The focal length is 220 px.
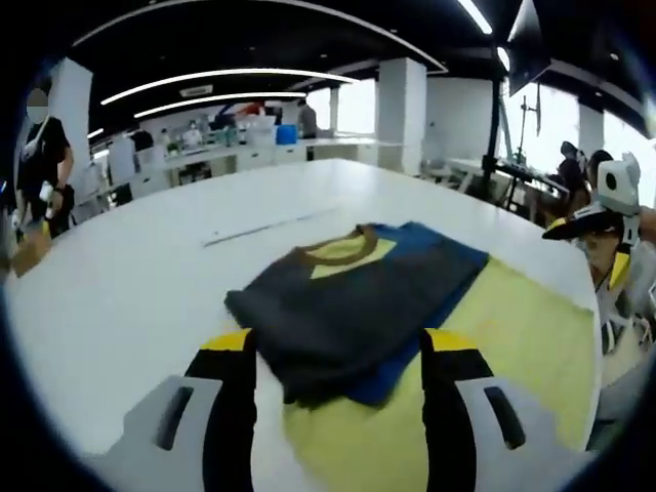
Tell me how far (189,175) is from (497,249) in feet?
16.38

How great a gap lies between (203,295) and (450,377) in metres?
0.25

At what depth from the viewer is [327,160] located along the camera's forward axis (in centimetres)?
103.3

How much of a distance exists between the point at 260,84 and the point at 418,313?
6.98 meters

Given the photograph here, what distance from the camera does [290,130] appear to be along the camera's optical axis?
90.05 inches

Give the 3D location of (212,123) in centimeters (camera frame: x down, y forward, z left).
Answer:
(-316.6, 451.2, 333.6)

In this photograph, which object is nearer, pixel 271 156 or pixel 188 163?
pixel 188 163

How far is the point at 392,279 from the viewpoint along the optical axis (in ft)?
0.80

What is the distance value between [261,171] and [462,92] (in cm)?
485.8

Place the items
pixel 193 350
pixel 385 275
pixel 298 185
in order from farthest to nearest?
pixel 298 185 → pixel 385 275 → pixel 193 350

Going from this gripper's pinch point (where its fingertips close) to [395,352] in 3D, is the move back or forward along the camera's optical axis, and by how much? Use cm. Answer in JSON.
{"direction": "forward", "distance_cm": 3.3}

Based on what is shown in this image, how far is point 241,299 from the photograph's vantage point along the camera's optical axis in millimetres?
208

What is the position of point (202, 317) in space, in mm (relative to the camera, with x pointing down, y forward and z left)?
(79, 187, 141)

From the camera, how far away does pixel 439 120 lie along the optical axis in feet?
12.96

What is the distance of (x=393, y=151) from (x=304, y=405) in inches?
165.73

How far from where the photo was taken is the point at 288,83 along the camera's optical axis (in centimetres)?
514.0

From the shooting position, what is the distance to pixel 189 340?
158 millimetres

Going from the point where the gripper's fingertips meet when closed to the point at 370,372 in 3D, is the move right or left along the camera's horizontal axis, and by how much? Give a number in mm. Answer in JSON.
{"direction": "right", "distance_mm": 27}

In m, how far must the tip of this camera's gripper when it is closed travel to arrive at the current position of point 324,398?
0.06

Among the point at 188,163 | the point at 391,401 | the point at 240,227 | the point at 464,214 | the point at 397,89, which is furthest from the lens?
the point at 397,89

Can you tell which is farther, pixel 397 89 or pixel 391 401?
pixel 397 89

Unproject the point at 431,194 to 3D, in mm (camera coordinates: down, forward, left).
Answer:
(-140, 590, -276)

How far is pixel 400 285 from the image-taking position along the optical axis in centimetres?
23.5

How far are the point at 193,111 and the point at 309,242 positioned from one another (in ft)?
21.82

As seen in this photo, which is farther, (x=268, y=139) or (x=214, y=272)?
(x=268, y=139)

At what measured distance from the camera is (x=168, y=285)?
0.22 meters

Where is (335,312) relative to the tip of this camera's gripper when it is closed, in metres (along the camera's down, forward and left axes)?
(0.016, 0.074, -0.001)
